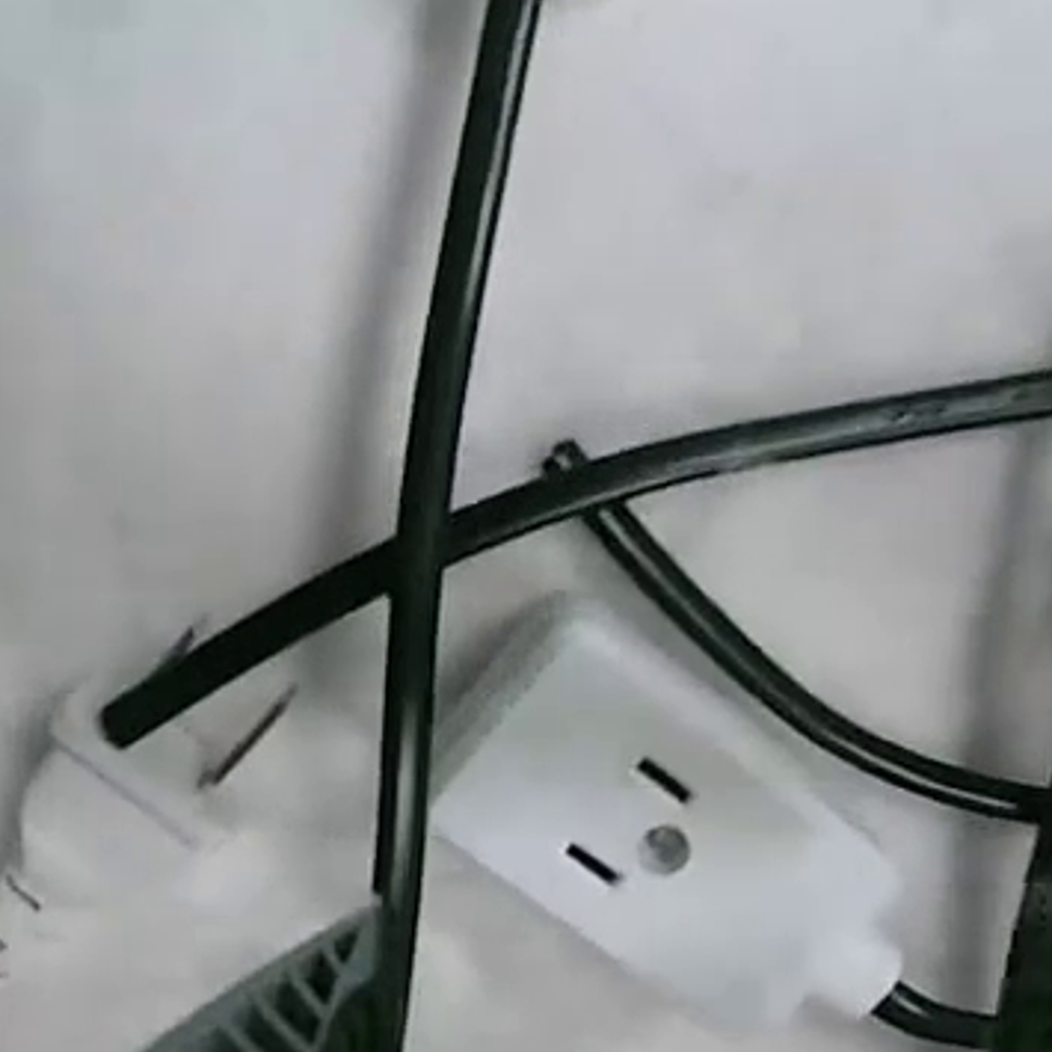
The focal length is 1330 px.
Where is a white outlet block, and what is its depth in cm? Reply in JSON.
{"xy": [606, 780], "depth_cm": 14.5}
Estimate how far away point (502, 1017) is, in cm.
17.0
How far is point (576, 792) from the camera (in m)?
0.145
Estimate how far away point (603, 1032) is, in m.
0.172
